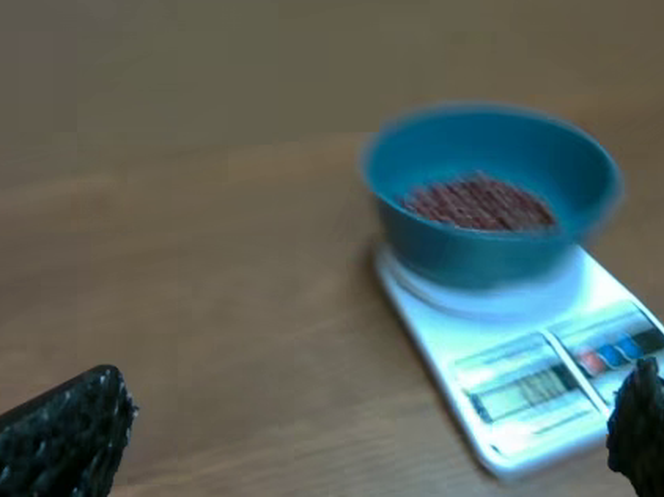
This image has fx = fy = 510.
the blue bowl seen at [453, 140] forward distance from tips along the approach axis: 33.0 centimetres
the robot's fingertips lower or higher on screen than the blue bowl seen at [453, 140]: lower
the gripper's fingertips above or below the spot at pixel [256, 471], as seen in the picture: above
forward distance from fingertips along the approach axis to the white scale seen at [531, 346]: 18.0 centimetres
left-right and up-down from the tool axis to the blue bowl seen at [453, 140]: right 5.9 centimetres / down 5.7 centimetres
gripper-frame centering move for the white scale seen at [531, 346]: right 9.4 centimetres / down 14.2 centimetres
